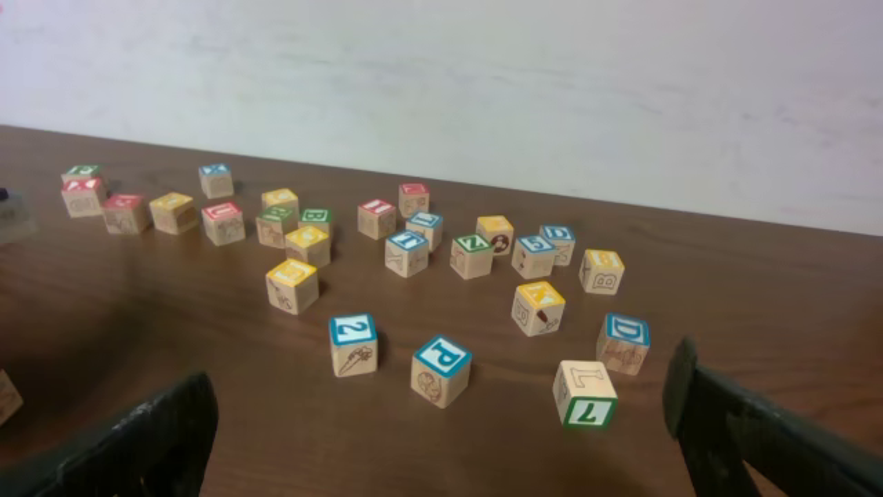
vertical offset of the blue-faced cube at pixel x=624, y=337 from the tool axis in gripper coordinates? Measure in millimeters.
Move 125 millimeters down.
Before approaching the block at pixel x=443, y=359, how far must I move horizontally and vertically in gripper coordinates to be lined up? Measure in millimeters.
Shift 3 millimeters right and 118 millimeters down.
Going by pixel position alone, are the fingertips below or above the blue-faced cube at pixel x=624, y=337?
The fingertips appear below the blue-faced cube at pixel x=624, y=337 in the picture.
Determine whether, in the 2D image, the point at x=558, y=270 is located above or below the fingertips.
In the 2D image, the point at x=558, y=270 is above the fingertips.
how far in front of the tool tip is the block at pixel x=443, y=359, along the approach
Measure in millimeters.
Estimated 164 millimeters.
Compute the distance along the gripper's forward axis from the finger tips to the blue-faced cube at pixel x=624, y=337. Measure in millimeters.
198 millimeters forward.
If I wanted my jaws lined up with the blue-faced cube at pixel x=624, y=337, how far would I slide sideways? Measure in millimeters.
Best guess: 135 millimeters right.
